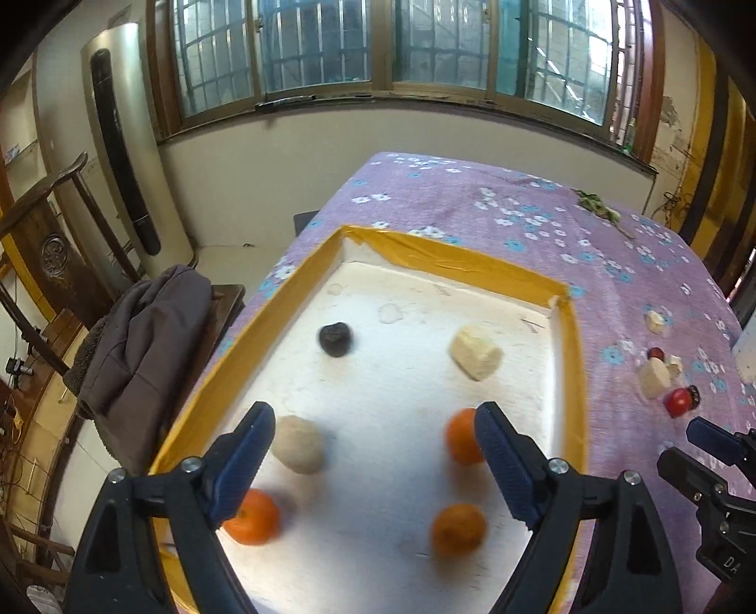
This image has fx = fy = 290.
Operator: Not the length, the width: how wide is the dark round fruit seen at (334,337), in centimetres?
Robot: 2.4 cm
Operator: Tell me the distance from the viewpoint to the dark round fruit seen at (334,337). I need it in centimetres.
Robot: 20.6 cm
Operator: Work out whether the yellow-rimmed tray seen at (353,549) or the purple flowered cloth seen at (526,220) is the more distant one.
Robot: the purple flowered cloth
